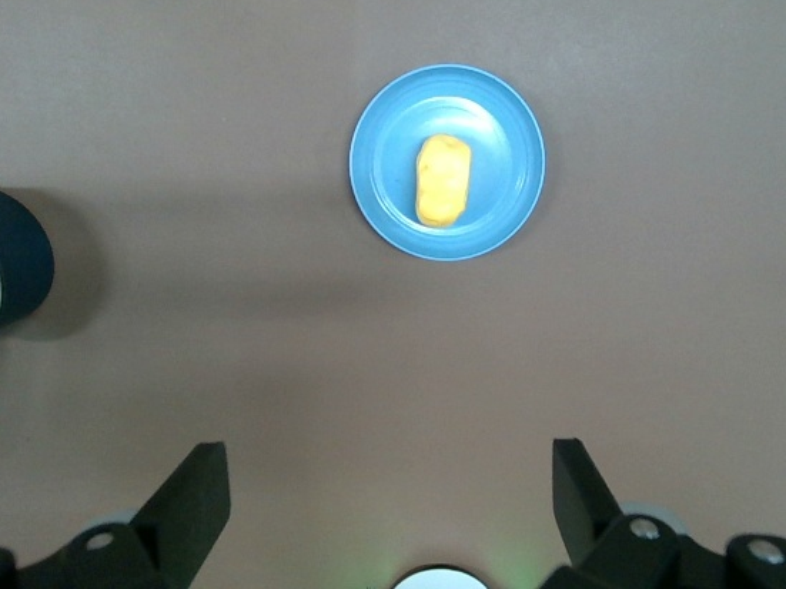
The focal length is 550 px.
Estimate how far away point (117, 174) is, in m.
0.588
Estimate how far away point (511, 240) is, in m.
0.597
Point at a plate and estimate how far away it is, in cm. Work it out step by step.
Position in the image: (457, 100)
Endpoints: (447, 64), (447, 260)
Size in pixels = 260 - 64 = 196 px
True size ~ 19.7 cm
Depth = focal length * true size / size in pixels = 550 * 19.7 / 196 = 55.3 cm
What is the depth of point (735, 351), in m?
0.623
